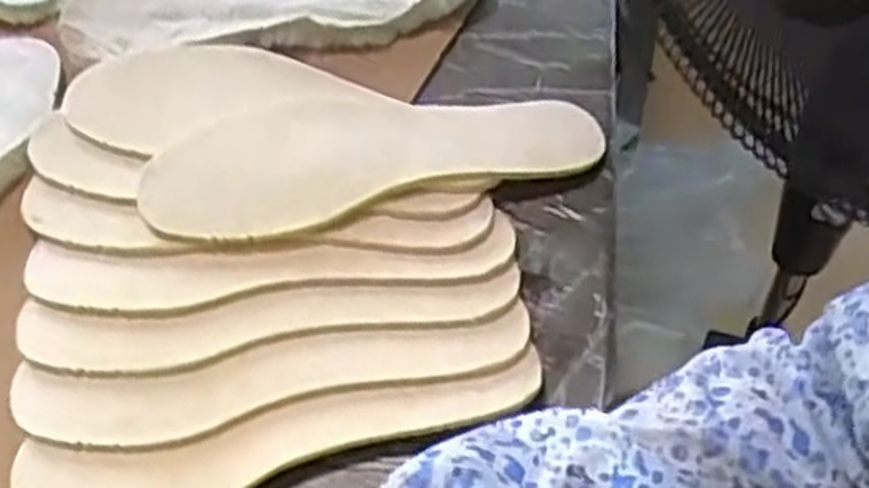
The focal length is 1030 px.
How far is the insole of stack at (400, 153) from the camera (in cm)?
62.6
